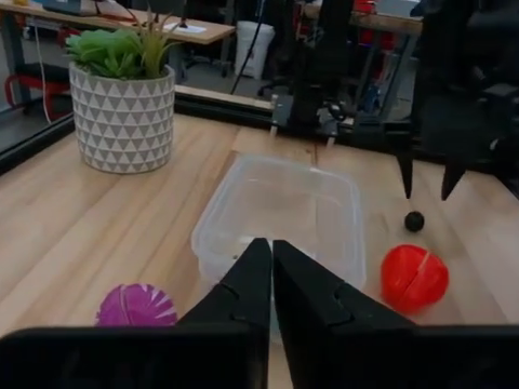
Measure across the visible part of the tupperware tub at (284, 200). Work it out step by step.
Real size ~ 13.9 cm
Edge pixels: (199, 220), (361, 222)
Apparent size = sqrt((361 - 199)**2 + (222 - 220)**2) = 162 px
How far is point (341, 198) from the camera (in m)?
0.36
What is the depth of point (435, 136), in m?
0.34
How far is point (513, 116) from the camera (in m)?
0.33
